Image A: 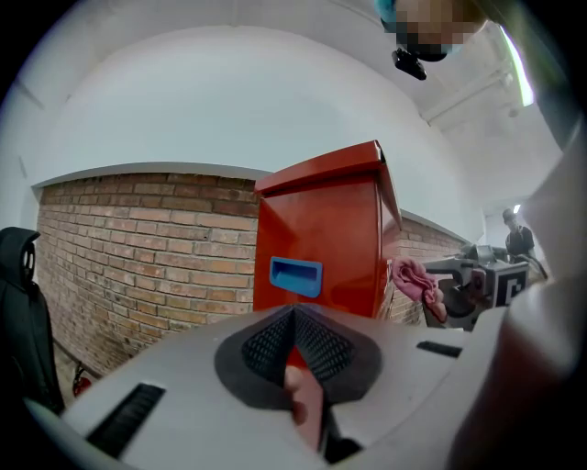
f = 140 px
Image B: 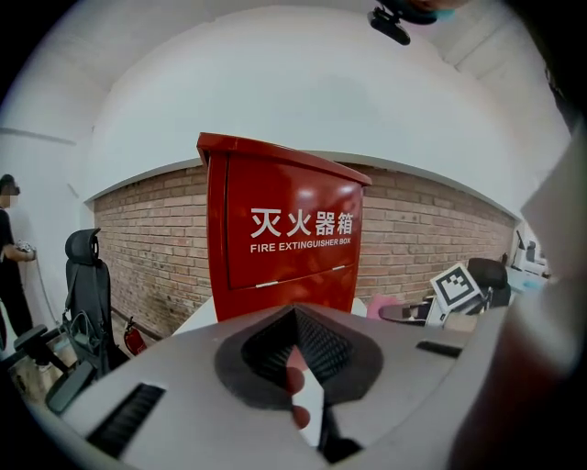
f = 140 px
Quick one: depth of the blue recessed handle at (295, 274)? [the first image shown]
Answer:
I'd estimate 161 millimeters.
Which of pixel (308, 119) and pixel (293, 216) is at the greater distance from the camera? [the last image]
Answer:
That's pixel (308, 119).
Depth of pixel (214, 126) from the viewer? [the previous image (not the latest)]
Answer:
I'd estimate 392 millimeters.
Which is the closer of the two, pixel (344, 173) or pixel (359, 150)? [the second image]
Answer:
Pixel (344, 173) is in front.
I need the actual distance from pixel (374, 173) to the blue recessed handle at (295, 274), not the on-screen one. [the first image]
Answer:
I'd say 134 millimeters.
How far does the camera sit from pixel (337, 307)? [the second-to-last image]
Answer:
118 millimeters, roughly.
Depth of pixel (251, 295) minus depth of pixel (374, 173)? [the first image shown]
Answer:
by 431 millimeters
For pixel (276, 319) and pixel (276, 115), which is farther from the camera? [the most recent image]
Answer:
Probably pixel (276, 115).
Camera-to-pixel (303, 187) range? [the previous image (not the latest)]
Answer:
It's roughly 163 millimeters from the lens.
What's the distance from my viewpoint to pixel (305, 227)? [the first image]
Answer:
Close to 155 millimeters.
